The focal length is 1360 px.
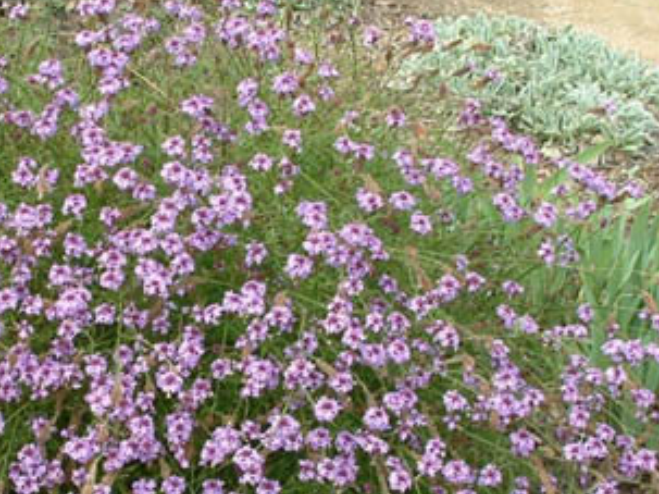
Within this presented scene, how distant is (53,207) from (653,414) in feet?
5.07

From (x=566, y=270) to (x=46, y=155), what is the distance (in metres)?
1.41

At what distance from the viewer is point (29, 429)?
294 centimetres

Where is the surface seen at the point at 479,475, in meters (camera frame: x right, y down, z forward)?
(0.32, 0.48, 2.89)

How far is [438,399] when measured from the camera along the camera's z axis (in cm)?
306

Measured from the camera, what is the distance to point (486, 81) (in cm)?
371

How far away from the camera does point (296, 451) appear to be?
2.94 metres

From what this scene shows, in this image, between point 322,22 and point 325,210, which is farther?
point 322,22

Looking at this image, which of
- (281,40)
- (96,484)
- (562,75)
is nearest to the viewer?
(96,484)

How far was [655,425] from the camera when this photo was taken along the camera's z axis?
11.7 feet

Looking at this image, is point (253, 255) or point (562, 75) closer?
point (253, 255)

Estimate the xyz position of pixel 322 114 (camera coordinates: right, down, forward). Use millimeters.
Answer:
(-19, -330, 3442)

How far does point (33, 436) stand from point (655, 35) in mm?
4330

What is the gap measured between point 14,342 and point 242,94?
0.75 meters

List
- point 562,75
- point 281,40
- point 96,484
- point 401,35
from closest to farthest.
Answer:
point 96,484
point 281,40
point 401,35
point 562,75

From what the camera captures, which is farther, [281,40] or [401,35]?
[401,35]

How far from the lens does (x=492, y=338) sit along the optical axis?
301cm

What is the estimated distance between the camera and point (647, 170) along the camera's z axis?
5185 mm

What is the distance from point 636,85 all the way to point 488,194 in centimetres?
209

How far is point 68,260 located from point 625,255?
1.57 meters

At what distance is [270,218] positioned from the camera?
3.10 m

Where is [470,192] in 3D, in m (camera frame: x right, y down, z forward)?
(0.34, -0.13, 3.42)

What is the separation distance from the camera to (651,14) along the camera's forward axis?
21.9ft
